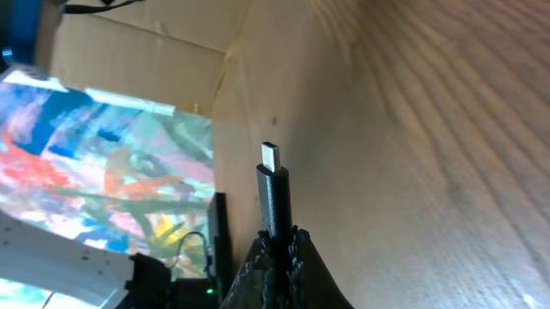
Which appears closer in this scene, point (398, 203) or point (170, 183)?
point (398, 203)

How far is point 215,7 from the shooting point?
0.73 meters

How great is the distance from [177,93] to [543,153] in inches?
33.32

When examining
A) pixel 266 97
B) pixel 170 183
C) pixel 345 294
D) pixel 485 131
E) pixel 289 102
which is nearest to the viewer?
pixel 485 131

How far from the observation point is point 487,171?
174 millimetres

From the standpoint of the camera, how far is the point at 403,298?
8.31 inches

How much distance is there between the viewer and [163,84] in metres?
0.85

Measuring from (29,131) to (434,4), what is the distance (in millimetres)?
1087

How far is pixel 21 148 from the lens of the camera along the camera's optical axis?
3.119 feet

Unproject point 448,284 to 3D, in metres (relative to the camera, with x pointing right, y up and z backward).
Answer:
(0.100, -0.075, -0.184)

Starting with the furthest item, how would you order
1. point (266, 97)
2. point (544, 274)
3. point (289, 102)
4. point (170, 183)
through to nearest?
point (170, 183)
point (266, 97)
point (289, 102)
point (544, 274)

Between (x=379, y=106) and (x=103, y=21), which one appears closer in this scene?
(x=379, y=106)

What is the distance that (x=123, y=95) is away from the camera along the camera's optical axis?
864mm

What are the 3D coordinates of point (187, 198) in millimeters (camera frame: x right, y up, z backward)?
(-334, -166, -1214)

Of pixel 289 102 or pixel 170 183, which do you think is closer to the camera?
pixel 289 102

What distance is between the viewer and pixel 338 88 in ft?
1.07

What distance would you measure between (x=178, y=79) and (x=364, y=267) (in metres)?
0.74

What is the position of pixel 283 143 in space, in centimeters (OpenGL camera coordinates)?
(1.1, 1.5, -42.6)

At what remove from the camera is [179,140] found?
1.02 metres

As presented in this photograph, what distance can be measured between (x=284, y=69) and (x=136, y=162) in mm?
772

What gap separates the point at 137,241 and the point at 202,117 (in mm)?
721

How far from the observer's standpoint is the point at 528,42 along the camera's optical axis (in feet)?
0.54

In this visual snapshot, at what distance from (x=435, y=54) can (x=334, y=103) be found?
0.398 feet
